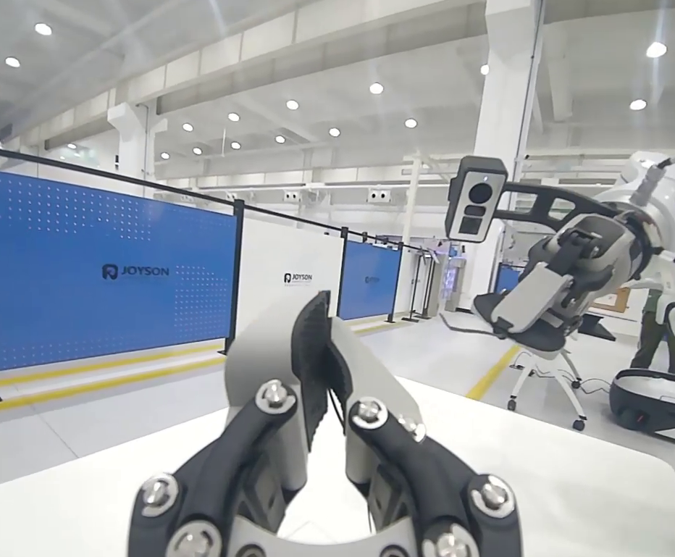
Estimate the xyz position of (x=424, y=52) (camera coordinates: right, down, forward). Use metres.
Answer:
(0.989, -2.584, 4.227)

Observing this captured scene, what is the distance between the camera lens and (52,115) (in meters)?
5.306

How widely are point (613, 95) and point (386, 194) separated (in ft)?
9.877

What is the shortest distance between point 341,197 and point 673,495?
5556 mm

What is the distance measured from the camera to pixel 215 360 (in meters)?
2.302

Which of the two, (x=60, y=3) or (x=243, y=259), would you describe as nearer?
(x=243, y=259)

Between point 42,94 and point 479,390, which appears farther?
point 42,94

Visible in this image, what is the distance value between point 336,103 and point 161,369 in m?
4.500

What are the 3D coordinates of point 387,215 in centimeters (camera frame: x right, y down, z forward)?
(77.5, -97.7, 561.5)

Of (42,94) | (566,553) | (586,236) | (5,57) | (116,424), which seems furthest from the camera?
(42,94)

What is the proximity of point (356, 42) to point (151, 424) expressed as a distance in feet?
15.007

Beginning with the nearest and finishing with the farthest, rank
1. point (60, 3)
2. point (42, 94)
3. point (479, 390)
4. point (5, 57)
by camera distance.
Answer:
point (479, 390)
point (60, 3)
point (5, 57)
point (42, 94)

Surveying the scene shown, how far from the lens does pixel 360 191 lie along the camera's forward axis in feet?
18.631

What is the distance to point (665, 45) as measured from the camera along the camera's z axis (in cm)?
338.1

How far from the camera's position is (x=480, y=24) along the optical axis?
3.777 meters

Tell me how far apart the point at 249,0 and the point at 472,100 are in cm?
286.5

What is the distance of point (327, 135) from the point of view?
564.8cm

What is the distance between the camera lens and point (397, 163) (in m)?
5.574

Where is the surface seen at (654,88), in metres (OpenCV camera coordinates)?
(3.607, -2.193, 3.990)

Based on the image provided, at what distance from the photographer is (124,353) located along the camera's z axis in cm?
194.1

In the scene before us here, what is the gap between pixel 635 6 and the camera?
307.7 cm

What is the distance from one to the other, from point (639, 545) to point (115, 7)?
17.951 ft

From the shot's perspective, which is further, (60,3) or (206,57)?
(206,57)
